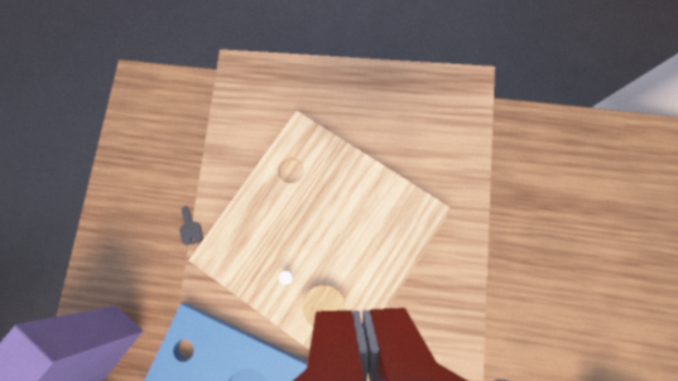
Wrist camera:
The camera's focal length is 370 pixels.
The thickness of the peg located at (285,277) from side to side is 1.1 centimeters.
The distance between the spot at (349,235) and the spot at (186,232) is 16.1 centimeters.
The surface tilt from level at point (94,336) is 90°.
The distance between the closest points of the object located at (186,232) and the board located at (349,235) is 0.5 centimeters.
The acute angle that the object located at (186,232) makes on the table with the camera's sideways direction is 73°.
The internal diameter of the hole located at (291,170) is 2.6 centimeters.
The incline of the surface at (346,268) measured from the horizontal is 0°.
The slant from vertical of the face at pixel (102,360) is 0°.
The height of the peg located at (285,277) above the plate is 1.3 centimeters.
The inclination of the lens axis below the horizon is 79°.
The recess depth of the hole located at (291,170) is 0.8 centimeters.
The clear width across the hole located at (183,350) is 2.0 centimeters.
